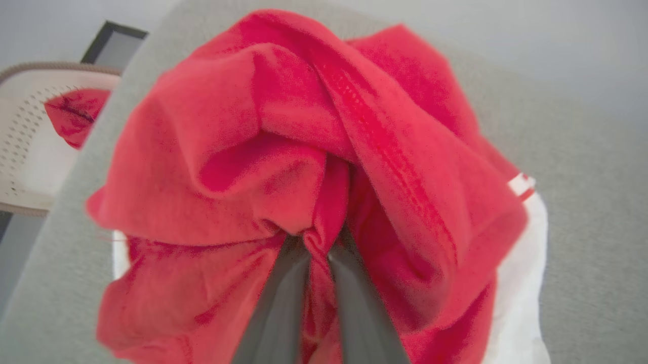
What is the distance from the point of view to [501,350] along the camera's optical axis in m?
0.133

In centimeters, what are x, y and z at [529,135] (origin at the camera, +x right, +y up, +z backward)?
(16.6, 3.2, -19.3)

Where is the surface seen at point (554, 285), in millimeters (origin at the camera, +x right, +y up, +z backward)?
(157, -75, -160)

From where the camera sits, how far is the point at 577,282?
162 millimetres

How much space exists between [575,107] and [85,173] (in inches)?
15.69

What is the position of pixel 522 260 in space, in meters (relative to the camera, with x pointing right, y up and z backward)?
(0.120, -0.051, -0.144)

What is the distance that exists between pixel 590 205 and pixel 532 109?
0.285 feet

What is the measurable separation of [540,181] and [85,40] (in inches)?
30.99

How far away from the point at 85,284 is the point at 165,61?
0.164 meters

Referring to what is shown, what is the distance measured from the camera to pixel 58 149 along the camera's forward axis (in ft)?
1.392

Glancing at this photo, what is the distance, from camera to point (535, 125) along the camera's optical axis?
198 mm

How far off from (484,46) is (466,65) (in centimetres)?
20.0

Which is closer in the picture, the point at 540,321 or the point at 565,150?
the point at 540,321

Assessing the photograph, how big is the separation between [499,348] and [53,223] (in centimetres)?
28.4

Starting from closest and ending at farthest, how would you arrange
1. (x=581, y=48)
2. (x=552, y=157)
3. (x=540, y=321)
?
(x=540, y=321) → (x=552, y=157) → (x=581, y=48)

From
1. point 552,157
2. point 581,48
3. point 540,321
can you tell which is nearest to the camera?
point 540,321

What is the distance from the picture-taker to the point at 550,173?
184 mm

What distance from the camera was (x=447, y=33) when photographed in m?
0.351

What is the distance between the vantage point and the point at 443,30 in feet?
1.145

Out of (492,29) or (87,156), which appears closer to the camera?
(87,156)

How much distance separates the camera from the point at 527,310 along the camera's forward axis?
13.8 cm

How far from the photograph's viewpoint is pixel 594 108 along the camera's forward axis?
0.717 ft

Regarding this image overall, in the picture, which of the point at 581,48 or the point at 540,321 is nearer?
the point at 540,321
